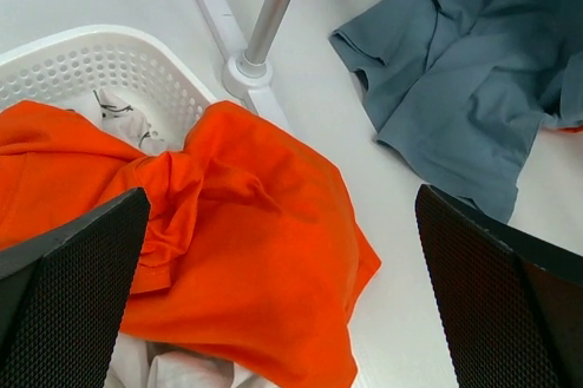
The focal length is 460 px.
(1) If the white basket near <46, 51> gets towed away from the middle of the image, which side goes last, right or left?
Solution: right
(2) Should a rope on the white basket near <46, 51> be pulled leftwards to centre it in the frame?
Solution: no
